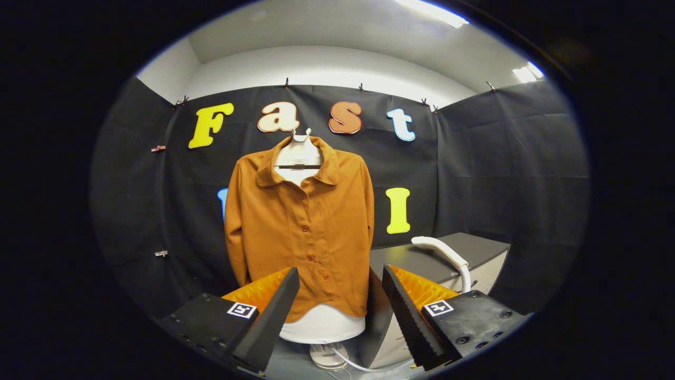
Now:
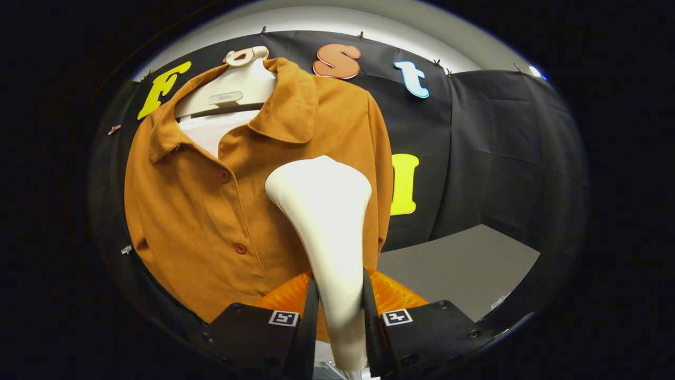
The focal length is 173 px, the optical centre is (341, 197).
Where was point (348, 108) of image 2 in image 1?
[351, 168]
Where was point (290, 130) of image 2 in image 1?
[330, 179]
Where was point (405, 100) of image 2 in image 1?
[396, 145]
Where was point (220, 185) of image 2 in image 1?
[300, 200]
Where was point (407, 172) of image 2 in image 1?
[401, 201]
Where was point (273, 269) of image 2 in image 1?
[319, 241]
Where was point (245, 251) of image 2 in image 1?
[307, 230]
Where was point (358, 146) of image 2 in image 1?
[356, 186]
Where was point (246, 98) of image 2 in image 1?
[308, 162]
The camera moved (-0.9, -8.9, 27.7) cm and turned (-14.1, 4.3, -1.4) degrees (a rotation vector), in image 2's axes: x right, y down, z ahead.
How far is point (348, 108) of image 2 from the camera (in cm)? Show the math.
Same point in image 1: (351, 168)
Lens distortion: too large to triangulate
Depth ≈ 19.4 cm
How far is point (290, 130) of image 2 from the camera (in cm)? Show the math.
Same point in image 1: (330, 179)
Lens distortion: too large to triangulate
Depth ≈ 16.3 cm
